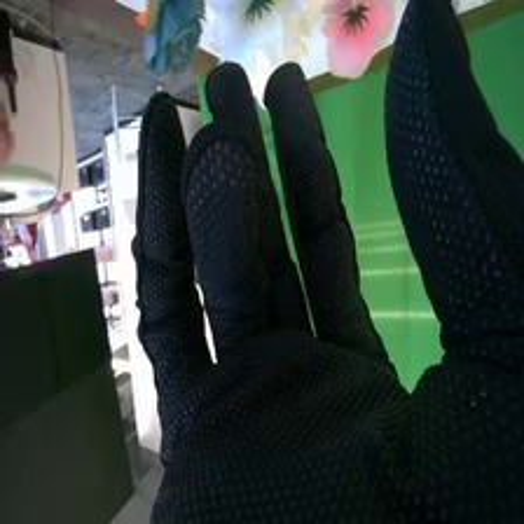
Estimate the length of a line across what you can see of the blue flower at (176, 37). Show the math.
Actual span ~ 2.7 cm
Edges: (146, 37), (200, 37)
Span in pixels = 200 - 146 = 54 px
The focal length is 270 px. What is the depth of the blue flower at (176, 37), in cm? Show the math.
Depth = focal length * actual span / span in pixels = 270 * 2.7 / 54 = 13.5 cm
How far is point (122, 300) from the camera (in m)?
3.658
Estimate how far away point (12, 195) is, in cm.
50.5
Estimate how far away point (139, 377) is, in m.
3.650
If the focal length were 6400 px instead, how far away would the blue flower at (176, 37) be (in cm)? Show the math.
Depth = focal length * actual span / span in pixels = 6400 * 2.7 / 54 = 320.0 cm
